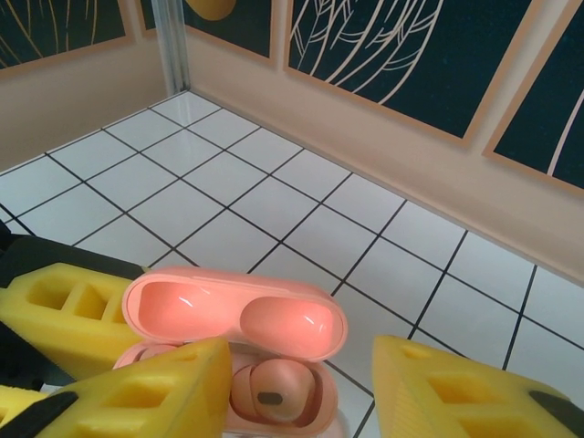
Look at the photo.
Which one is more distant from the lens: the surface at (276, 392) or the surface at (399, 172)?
The surface at (399, 172)
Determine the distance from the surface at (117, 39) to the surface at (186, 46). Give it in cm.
Approximately 13.7 centimeters
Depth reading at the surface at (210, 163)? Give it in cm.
Approximately 59.5 centimeters
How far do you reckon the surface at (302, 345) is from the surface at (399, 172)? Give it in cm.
Approximately 53.6 centimeters
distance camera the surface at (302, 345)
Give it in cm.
Approximately 10.0 centimeters
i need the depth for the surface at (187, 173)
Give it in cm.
Approximately 57.2 centimeters
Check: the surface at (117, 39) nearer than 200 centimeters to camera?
Yep
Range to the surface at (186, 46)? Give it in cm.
Approximately 73.8 centimeters
